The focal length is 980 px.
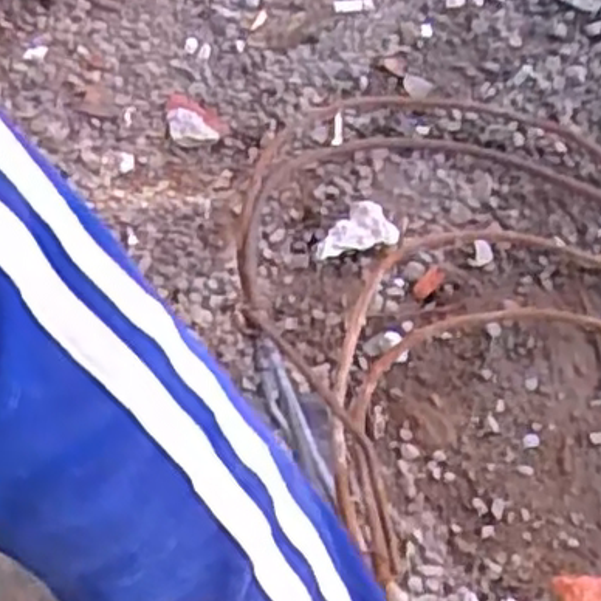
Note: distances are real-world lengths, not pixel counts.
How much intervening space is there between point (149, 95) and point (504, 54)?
260mm

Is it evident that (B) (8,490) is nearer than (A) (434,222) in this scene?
Yes

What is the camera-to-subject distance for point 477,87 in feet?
2.247

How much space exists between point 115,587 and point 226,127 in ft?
1.476

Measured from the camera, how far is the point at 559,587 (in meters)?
0.491

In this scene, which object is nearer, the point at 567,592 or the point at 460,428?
the point at 567,592

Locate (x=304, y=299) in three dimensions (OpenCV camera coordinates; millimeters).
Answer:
(2, -1, 602)

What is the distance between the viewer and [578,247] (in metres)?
0.611

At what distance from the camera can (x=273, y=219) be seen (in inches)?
24.92

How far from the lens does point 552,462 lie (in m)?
0.541

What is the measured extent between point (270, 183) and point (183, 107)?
97 millimetres

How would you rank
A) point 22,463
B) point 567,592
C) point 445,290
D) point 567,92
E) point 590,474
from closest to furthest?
point 22,463, point 567,592, point 590,474, point 445,290, point 567,92

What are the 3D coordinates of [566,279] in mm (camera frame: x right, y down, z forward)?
(162, -13, 597)

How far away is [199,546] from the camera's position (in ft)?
0.898

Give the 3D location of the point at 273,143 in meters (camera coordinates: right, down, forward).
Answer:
(-0.018, -0.107, 0.664)

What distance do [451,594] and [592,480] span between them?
0.327 ft

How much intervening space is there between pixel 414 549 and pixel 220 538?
0.870ft

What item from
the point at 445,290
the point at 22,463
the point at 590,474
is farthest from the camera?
the point at 445,290

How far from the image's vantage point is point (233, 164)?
2.155ft

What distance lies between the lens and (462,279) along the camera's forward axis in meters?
0.604

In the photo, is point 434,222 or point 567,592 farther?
point 434,222

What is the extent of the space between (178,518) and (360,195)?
1.326 ft

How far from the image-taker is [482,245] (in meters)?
0.608
